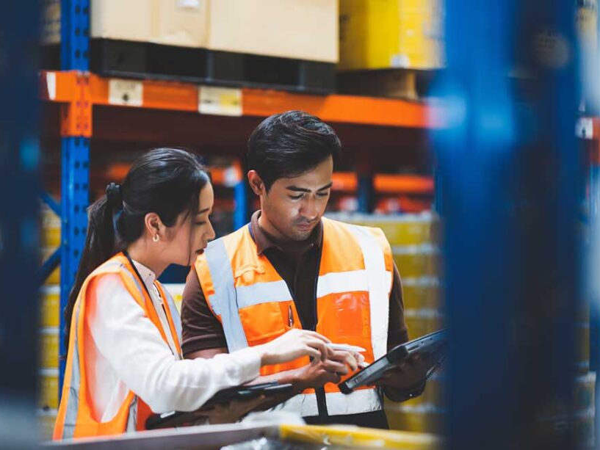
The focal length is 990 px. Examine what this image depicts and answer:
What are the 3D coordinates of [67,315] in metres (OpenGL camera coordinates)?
(-0.73, -0.28, -3.11)

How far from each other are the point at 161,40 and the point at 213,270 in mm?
1602

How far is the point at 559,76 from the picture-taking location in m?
1.17

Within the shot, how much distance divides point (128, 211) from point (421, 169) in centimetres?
722

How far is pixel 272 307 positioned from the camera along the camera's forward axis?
3207 millimetres

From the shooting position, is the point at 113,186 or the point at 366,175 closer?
the point at 113,186

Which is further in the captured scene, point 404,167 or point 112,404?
point 404,167

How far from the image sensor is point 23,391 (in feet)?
3.17

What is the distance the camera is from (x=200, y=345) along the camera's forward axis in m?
3.20

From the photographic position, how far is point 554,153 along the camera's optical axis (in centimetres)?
116

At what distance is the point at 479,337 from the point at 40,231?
1.57ft

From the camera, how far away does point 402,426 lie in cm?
428

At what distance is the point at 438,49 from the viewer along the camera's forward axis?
1.30 meters

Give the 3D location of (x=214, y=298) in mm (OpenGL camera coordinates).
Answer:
(-276, -238, -3208)

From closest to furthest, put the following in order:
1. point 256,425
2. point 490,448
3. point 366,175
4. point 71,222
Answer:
1. point 490,448
2. point 256,425
3. point 71,222
4. point 366,175

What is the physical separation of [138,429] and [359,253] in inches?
40.3

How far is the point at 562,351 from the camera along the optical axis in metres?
1.18

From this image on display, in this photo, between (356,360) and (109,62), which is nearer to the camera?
(356,360)

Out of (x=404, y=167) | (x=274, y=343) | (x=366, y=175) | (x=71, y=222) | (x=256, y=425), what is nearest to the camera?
(x=256, y=425)

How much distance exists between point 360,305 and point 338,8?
2530 mm

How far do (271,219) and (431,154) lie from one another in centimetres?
214

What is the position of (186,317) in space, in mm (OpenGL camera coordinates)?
(-369, -302, -3236)

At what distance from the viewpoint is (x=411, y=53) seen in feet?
17.2
